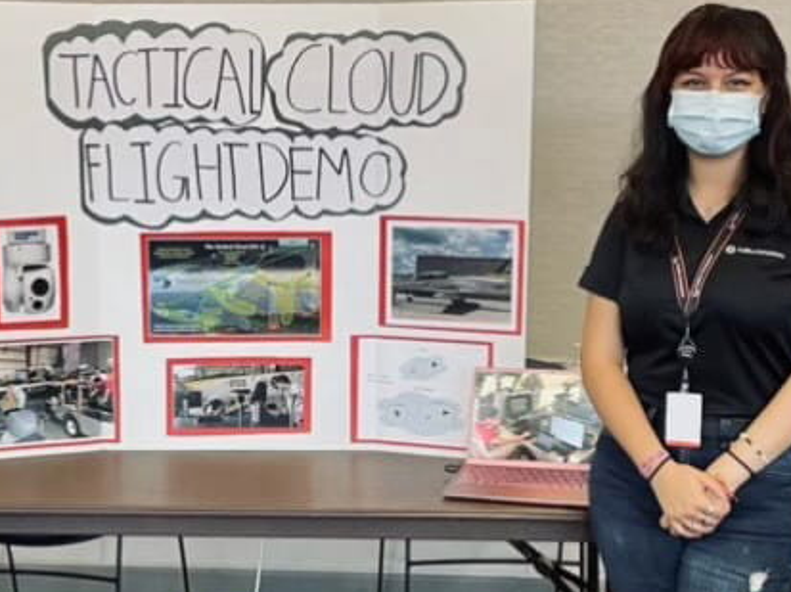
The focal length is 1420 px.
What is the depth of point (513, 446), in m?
2.92
